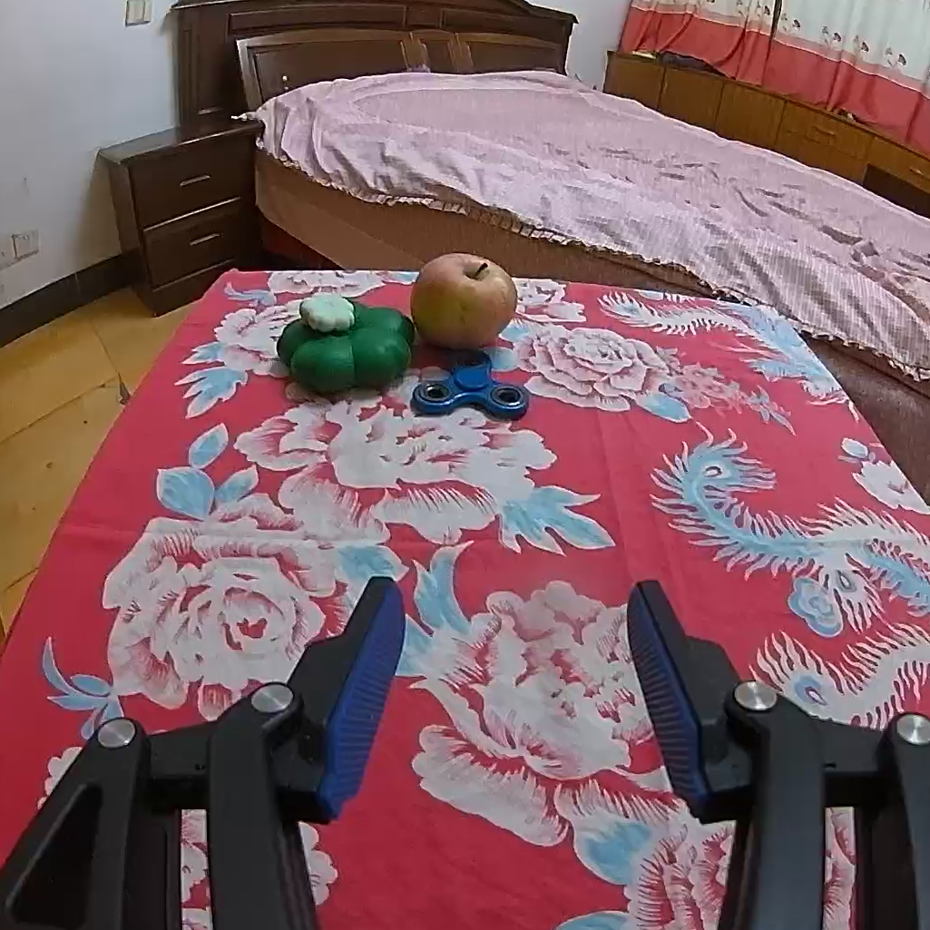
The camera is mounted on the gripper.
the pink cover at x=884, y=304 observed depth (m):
0.719
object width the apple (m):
0.072
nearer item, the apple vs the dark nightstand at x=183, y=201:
apple
